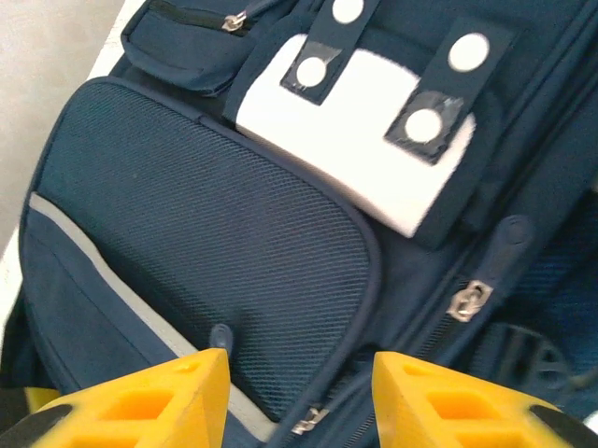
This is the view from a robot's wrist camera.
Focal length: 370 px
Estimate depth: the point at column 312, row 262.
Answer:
0.161 metres
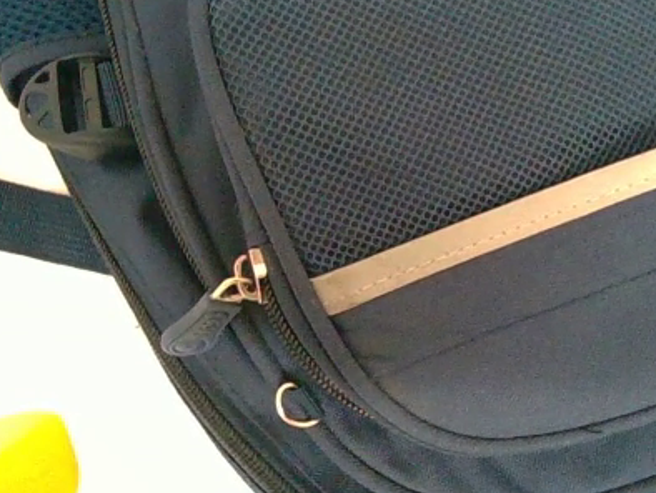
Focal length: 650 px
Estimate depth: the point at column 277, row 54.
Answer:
0.150 metres
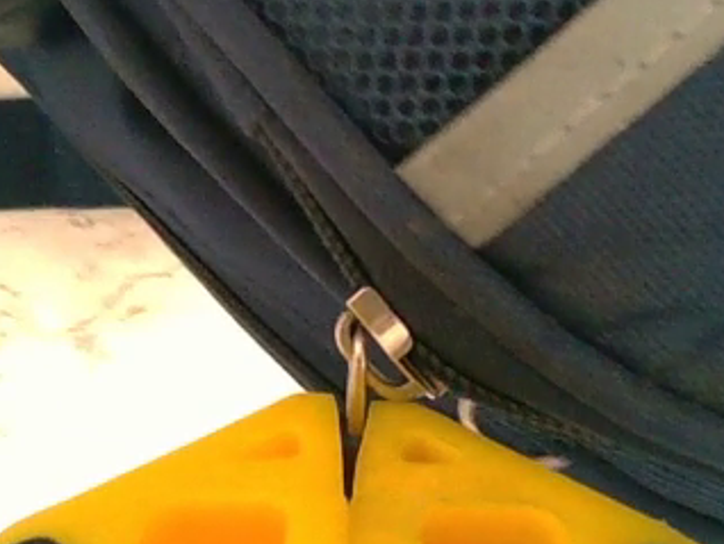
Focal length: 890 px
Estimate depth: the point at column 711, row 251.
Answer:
0.084 metres
